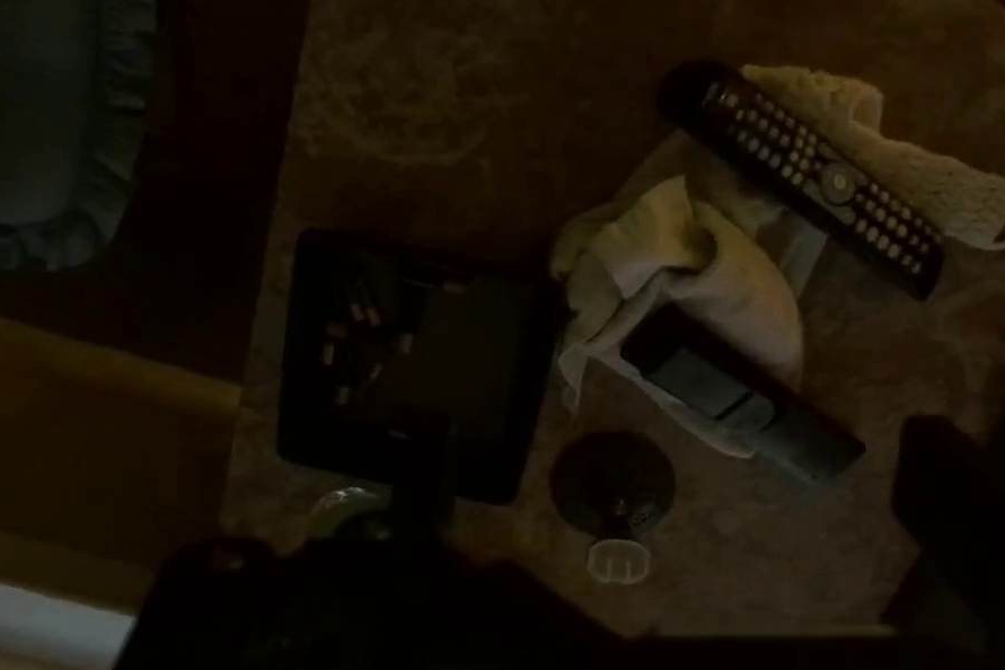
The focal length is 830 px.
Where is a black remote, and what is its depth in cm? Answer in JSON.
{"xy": [717, 104], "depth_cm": 47.6}
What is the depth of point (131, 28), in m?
0.64
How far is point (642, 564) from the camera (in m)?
0.54
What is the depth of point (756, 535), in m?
0.64
